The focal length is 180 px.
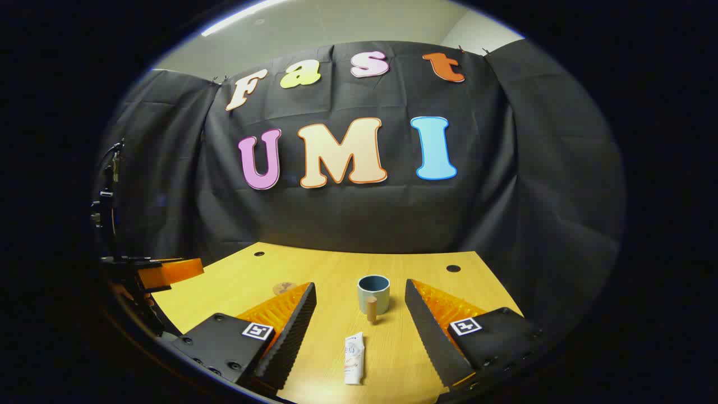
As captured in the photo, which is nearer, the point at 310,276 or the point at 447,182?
the point at 310,276

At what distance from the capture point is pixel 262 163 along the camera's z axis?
70.9 cm

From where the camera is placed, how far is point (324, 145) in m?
0.700

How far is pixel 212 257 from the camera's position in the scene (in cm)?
93.0

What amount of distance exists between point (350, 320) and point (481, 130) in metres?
0.929

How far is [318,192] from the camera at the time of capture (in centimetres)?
75.1

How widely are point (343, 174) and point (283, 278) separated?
50.7 centimetres

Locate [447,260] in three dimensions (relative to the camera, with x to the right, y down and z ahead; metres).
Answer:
(0.338, 0.225, 0.584)

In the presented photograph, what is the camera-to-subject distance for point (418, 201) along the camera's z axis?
71.6cm

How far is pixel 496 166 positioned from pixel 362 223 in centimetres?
69.6

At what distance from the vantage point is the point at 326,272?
1.902ft

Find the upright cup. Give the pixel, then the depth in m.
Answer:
(374, 294), 0.345 m

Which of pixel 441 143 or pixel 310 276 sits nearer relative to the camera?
pixel 310 276

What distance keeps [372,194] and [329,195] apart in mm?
182

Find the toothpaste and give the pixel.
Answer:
[353,366]

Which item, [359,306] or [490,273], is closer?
[359,306]

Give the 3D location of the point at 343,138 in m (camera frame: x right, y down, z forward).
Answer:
(-0.058, -0.324, 0.687)

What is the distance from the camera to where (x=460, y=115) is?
23.17 inches

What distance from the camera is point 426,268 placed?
552 mm
